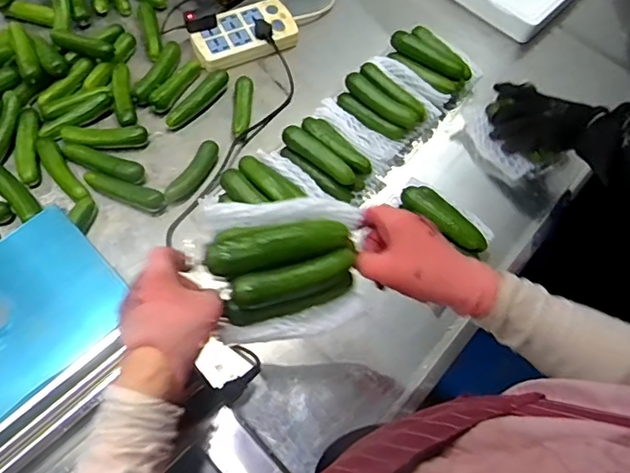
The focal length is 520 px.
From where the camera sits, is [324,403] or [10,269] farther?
[324,403]

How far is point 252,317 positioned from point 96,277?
0.653 feet

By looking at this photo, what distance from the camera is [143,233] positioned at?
769 millimetres

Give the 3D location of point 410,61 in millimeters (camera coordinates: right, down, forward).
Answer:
(160, -294, 868)

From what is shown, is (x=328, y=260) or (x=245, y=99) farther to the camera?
(x=245, y=99)

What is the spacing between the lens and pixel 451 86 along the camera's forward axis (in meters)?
0.861

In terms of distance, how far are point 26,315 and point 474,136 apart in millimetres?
691

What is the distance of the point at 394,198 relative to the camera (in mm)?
811

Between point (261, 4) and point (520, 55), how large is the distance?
48.7 centimetres

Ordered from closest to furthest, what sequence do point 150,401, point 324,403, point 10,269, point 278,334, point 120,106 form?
point 150,401, point 278,334, point 10,269, point 324,403, point 120,106

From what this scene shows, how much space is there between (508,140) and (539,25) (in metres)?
0.253

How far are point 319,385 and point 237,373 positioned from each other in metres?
0.110

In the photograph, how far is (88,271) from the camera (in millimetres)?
563

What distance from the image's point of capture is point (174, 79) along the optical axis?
2.801 feet

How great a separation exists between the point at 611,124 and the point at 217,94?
59.5 centimetres

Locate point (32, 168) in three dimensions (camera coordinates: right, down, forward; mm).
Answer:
(-421, -101, 770)

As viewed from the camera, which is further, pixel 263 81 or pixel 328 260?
pixel 263 81

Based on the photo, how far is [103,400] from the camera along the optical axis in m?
0.374

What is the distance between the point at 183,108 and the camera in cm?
83.4

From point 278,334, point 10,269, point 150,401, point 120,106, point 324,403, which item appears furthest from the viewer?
point 120,106

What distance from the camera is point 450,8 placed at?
100.4cm

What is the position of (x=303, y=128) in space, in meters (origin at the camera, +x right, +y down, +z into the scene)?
(-0.017, -0.161, 0.775)

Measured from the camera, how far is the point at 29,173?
0.766 metres
